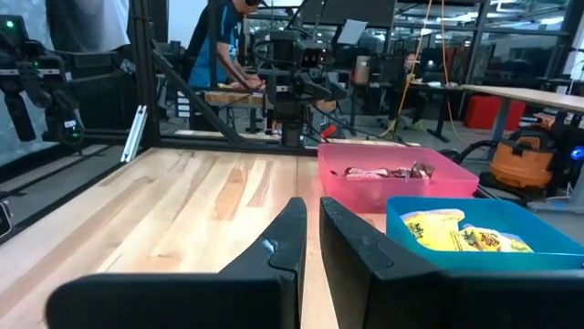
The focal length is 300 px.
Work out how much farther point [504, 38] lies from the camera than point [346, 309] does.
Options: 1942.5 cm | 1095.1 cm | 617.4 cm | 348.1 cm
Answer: 348.1 cm
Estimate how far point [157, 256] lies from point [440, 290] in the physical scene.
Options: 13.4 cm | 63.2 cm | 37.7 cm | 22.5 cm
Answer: 37.7 cm
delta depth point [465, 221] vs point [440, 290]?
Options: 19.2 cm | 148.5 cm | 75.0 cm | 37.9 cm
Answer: 37.9 cm
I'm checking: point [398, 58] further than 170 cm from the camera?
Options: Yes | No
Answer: Yes
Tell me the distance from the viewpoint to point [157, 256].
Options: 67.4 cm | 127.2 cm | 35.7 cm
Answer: 35.7 cm
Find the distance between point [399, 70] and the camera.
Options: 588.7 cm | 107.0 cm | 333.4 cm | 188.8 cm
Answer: 333.4 cm
